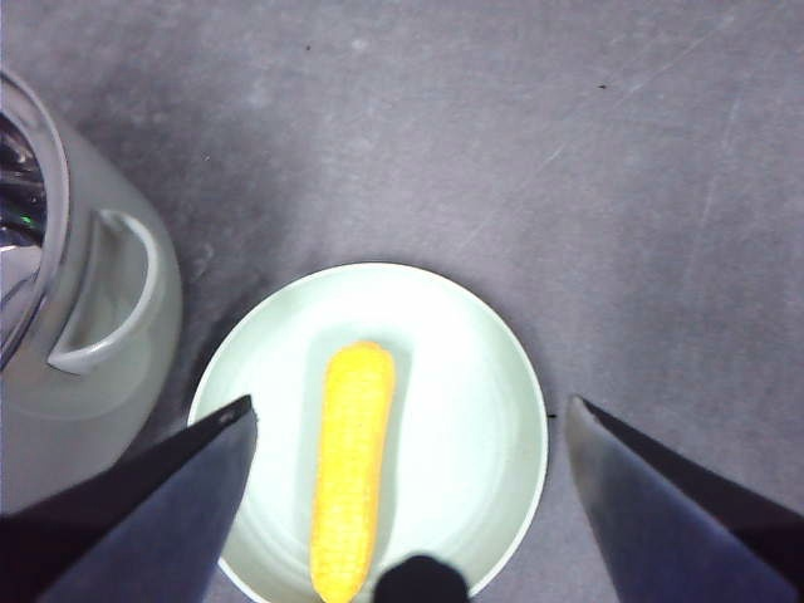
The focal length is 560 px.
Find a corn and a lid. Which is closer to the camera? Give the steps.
Corn: pixel (358, 388), depth: about 30.8 cm
Lid: pixel (43, 175), depth: about 25.6 cm
Compare the depths: 25.6 < 30.8
Answer: lid
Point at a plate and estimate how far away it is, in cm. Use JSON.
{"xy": [465, 461], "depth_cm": 32.8}
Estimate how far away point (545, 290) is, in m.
0.366
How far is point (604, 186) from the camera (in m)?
0.390
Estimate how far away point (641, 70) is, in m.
0.422
